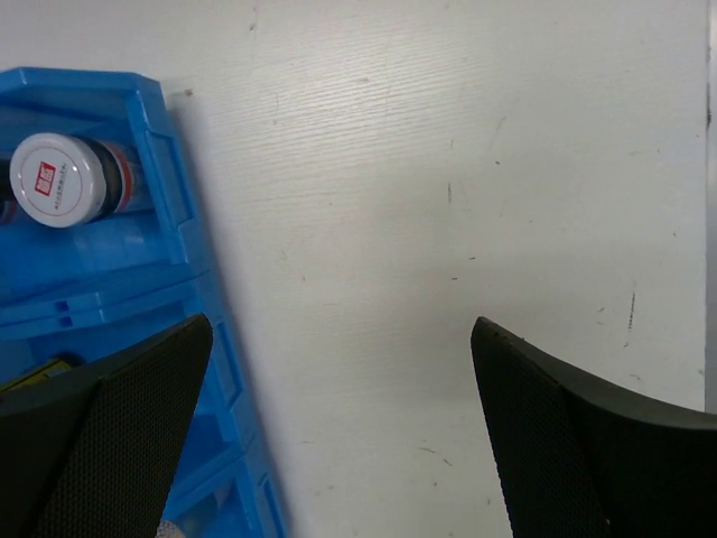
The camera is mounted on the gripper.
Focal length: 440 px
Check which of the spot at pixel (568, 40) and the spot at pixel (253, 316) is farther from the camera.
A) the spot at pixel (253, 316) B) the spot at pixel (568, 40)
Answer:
A
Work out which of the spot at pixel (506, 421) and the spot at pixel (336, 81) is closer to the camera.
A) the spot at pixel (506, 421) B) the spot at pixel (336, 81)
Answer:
A
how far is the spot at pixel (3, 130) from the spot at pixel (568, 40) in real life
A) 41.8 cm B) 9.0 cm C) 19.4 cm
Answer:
A
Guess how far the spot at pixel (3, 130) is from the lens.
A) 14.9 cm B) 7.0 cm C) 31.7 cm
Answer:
C
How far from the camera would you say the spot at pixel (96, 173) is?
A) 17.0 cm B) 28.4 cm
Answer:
B
